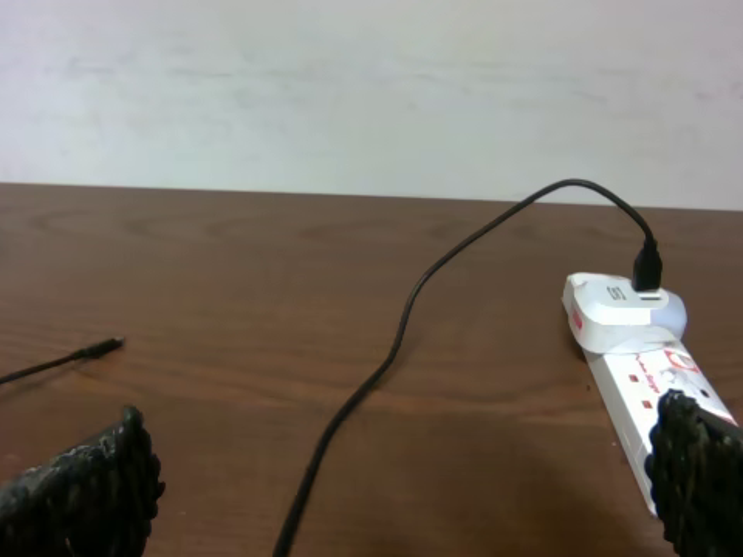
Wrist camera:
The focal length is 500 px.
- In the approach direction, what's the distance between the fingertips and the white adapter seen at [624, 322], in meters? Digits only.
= 0.211
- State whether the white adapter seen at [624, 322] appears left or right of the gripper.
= right
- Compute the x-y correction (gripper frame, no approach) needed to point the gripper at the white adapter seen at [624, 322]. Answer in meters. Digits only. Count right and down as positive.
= (0.149, 0.090)
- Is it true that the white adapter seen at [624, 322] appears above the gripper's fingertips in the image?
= yes
